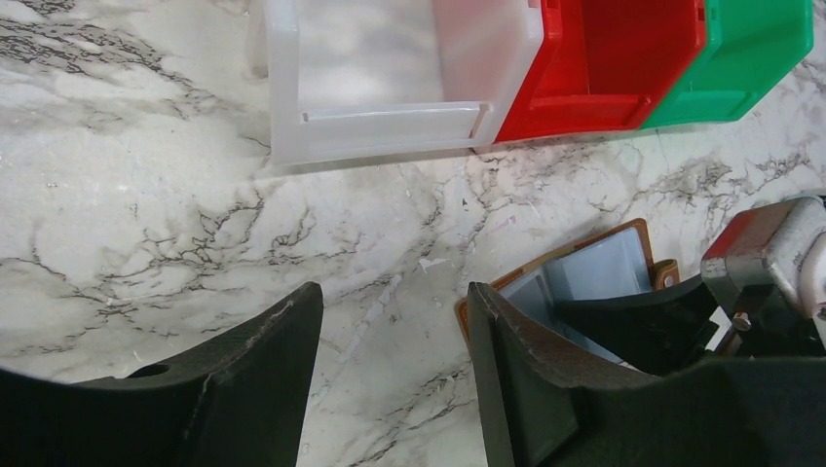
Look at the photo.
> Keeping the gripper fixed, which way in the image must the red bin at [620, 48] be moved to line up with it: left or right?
Left
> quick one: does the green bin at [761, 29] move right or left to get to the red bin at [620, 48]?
Left
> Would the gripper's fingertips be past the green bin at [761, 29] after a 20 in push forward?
Yes
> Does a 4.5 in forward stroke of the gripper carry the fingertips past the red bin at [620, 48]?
No
